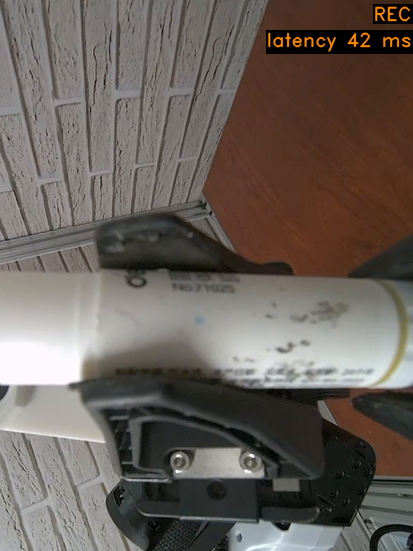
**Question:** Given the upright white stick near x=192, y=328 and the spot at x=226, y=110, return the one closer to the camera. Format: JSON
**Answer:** {"result": "upright white stick near x=192, y=328"}

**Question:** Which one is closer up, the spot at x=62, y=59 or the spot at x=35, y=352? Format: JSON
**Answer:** {"result": "spot at x=35, y=352"}

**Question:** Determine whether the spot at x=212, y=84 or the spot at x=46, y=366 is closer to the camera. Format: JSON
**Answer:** {"result": "spot at x=46, y=366"}

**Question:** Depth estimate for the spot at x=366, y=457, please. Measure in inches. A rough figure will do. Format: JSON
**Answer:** {"result_in": 8}

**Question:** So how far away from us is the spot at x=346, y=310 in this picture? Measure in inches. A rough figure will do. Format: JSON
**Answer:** {"result_in": 3}

